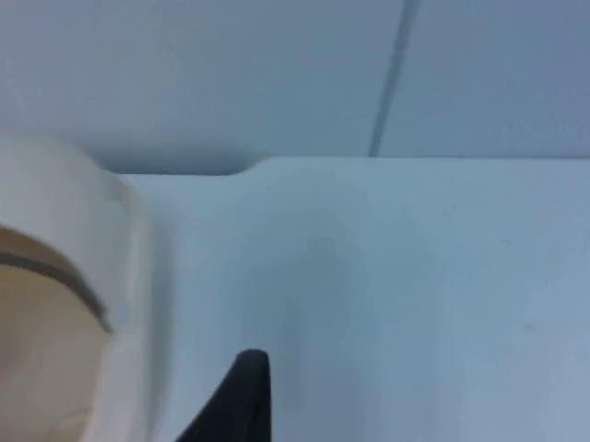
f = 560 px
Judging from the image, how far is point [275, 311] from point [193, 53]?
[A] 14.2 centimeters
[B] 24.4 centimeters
B
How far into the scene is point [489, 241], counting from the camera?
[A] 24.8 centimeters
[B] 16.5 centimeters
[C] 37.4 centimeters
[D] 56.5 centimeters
D
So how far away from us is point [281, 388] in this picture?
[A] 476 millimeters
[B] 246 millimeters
A
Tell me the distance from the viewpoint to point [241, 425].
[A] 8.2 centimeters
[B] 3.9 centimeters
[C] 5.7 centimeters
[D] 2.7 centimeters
A
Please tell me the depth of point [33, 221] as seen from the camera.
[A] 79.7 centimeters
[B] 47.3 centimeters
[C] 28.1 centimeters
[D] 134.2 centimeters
C
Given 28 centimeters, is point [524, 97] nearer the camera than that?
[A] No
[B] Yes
A
